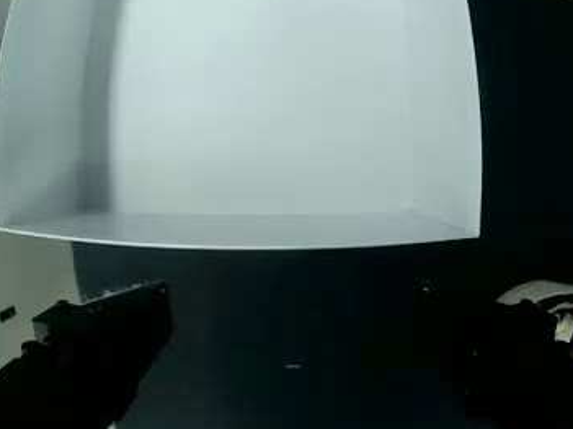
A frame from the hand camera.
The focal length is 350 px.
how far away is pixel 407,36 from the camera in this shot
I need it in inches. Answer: 12 in
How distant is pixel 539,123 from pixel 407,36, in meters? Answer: 0.20 m
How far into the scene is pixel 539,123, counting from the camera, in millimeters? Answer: 329 mm
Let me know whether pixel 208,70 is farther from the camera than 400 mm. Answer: No
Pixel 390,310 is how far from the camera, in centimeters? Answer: 36 cm
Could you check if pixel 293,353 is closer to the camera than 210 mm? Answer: No
